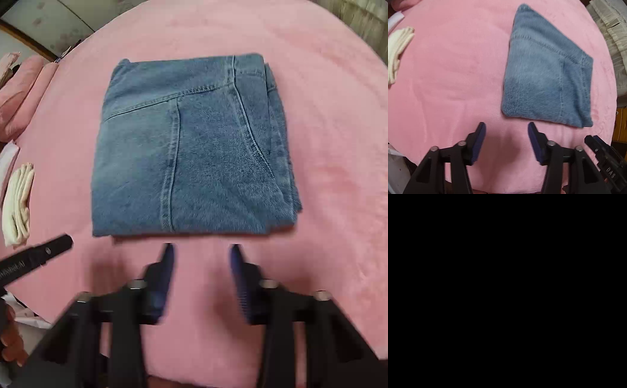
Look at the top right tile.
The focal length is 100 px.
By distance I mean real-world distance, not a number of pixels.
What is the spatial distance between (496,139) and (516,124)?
0.055 meters

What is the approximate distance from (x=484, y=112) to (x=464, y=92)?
0.201 ft

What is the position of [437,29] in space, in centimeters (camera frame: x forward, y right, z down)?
(22.8, -25.7, -24.9)

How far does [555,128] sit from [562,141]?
4.5 cm

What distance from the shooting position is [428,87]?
7.71 inches

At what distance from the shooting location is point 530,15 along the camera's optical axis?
0.843ft

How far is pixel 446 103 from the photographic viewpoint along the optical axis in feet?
0.651

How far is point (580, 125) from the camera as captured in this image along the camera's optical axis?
0.232 m

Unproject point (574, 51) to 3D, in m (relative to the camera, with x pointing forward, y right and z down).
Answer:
(0.269, 0.235, -0.165)

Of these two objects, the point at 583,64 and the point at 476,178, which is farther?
the point at 583,64

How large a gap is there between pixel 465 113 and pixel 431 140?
0.435ft

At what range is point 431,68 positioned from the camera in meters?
0.202

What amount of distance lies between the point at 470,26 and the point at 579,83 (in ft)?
1.246

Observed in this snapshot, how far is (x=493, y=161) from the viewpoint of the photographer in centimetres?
19.3

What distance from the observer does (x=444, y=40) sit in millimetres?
217

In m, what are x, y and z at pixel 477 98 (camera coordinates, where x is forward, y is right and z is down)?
(0.206, -0.064, 0.004)

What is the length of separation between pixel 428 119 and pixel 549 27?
0.467 m

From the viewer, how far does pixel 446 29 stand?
22.7 centimetres

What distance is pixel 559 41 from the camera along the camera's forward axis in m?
0.265

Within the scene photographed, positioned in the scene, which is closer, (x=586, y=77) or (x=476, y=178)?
(x=476, y=178)
